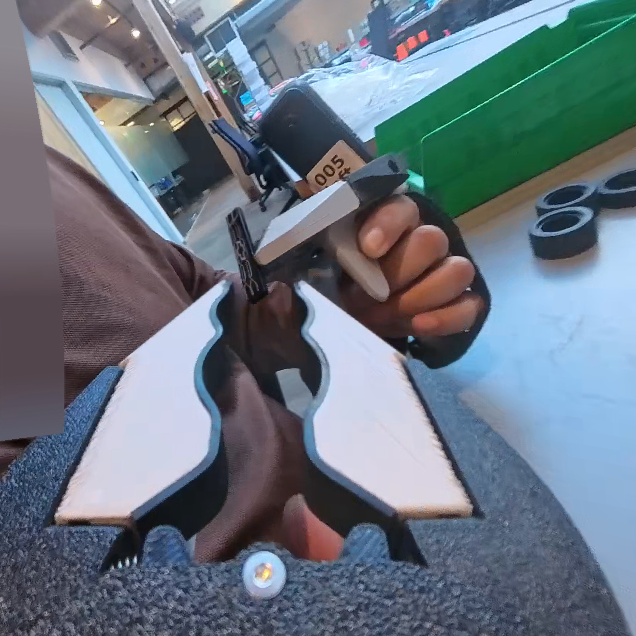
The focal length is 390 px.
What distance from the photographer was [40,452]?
0.07 meters

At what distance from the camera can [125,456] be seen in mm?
67

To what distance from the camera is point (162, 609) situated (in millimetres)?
45

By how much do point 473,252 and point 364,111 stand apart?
53.3 centimetres

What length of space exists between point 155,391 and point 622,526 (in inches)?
8.04

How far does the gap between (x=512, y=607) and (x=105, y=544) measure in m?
0.06

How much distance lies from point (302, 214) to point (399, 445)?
114 mm

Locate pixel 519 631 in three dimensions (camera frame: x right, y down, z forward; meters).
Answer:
(0.023, 0.038, 0.050)

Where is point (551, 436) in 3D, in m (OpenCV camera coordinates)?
(0.121, 0.064, 0.226)

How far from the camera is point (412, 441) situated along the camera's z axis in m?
0.08

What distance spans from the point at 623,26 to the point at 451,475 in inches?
19.67

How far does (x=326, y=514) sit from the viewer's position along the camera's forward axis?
0.245ft

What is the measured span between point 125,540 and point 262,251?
11.1 cm

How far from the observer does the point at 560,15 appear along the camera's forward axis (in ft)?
2.44

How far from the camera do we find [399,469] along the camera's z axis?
0.07 metres

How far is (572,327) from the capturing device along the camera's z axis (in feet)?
0.92

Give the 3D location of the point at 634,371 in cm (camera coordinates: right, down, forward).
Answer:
(16.8, 2.9, 23.7)

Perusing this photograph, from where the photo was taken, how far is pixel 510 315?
314 millimetres
